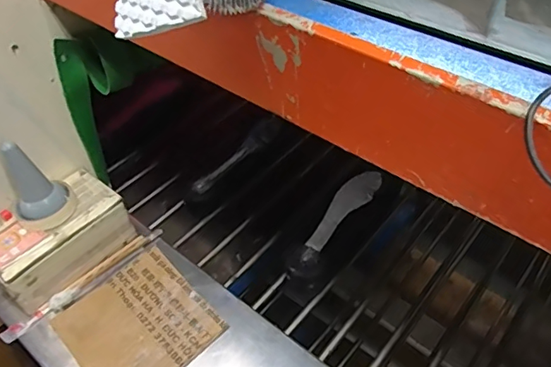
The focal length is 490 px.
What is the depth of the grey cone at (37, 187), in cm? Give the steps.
Edge pixels: (0, 149), (65, 205)
Real span ≈ 12.2 cm
Span in the image = √((65 - 0)² + (205 - 149)²) = 86 px
Distance = focal length · real span / span in the image = 490 · 12.2 / 86 = 69.5 cm
